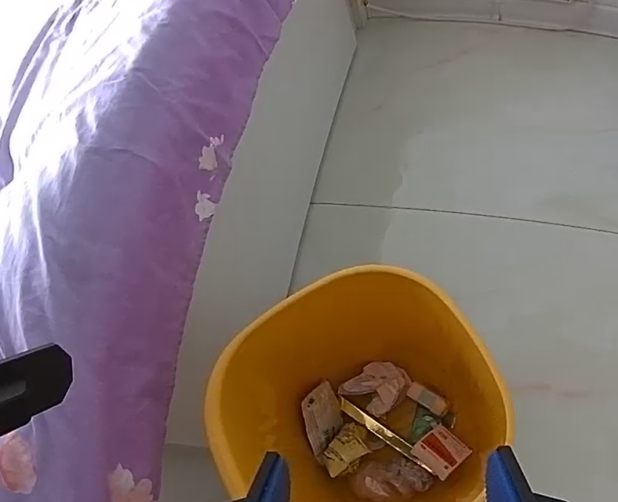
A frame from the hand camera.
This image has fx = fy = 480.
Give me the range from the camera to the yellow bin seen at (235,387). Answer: I'd estimate 388 millimeters.
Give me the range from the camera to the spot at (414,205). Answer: I'd estimate 806 millimeters.
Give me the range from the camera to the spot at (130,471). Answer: I'd estimate 347 millimeters.
